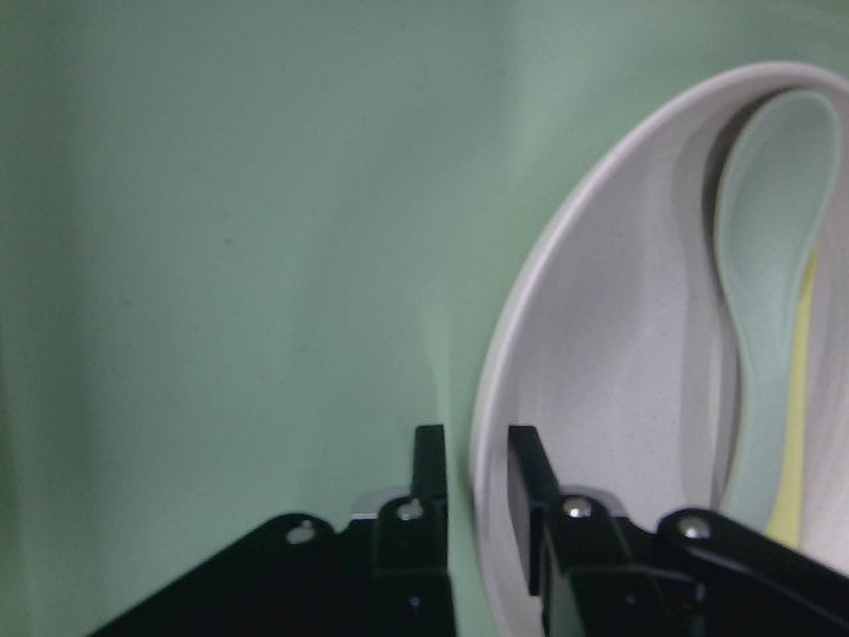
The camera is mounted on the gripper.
distance, fingertips to the spoon located at (779, 173) (cm) = 13
horizontal and vertical gripper correction for the plate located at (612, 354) (cm; count right and down as positive) = (+4, -2)
forward distance from the gripper tips along the approach axis to the plate (cm) = 2
